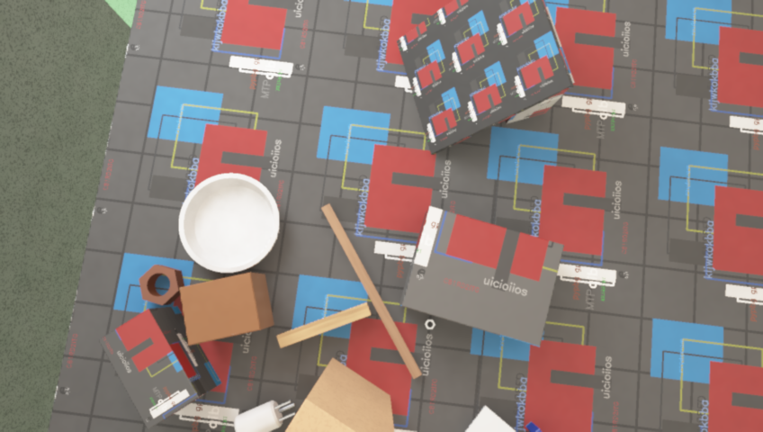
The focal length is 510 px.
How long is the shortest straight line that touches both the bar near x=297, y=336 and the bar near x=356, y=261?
0.2 inches
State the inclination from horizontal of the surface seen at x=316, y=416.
0 deg
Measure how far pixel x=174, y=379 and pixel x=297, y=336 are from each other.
4.8 inches
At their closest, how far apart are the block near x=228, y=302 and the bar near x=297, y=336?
0.5 inches
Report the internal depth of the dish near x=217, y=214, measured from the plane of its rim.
0.7 inches
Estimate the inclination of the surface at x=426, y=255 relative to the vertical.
90 deg
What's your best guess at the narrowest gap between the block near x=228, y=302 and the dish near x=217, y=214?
0.3 inches
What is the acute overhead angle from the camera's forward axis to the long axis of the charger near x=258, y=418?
64 deg
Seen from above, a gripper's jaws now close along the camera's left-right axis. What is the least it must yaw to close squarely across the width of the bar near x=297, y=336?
67 deg
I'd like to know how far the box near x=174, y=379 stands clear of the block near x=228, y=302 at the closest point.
0.5 inches
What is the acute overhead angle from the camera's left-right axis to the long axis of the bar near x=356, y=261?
61 deg
